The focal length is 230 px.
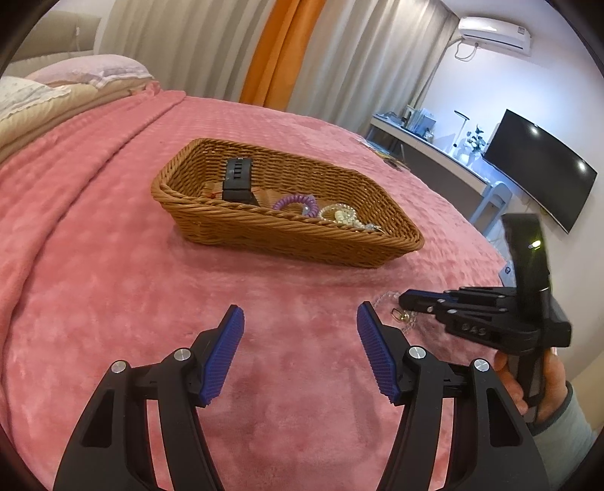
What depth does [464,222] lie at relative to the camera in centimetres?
68.1

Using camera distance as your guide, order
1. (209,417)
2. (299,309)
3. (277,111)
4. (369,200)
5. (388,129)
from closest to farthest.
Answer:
1. (209,417)
2. (299,309)
3. (369,200)
4. (277,111)
5. (388,129)

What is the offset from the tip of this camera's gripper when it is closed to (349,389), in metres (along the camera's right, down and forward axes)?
(0.035, 0.067, 0.016)

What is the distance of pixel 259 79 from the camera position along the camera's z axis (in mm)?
1485

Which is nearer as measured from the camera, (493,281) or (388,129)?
(493,281)

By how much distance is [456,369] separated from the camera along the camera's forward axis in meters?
0.069

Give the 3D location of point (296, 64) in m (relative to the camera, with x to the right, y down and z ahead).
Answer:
(-0.044, -1.541, 1.474)

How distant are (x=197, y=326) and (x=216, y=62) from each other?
1.953 m

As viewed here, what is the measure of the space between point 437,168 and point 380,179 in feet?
4.948

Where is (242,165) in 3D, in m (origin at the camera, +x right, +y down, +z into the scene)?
(-0.054, -0.076, 0.195)

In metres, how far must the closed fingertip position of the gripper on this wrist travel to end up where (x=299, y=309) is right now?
0.064

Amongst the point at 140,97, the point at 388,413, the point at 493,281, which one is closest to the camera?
the point at 388,413

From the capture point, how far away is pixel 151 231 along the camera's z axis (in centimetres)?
19.8

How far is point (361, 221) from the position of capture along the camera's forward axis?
1.116ft

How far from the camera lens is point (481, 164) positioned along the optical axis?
4.719 ft

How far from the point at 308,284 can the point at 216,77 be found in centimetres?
190.5

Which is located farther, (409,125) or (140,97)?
(409,125)

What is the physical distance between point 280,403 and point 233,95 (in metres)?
1.998

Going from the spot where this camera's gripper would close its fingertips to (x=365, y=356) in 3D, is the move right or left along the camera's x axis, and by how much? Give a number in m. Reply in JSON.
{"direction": "right", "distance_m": 0.053}

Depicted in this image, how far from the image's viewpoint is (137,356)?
0.112 m

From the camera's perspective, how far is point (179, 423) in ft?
0.143

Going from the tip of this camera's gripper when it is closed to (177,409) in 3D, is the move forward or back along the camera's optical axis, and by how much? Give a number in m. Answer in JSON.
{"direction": "back", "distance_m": 0.082}

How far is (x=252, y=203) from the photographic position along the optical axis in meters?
0.193

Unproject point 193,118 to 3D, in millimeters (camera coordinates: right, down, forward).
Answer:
(-340, -414, 585)

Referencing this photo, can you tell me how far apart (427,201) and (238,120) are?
679 mm

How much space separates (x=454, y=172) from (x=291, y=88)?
1444 mm

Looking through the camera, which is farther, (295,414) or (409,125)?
(409,125)
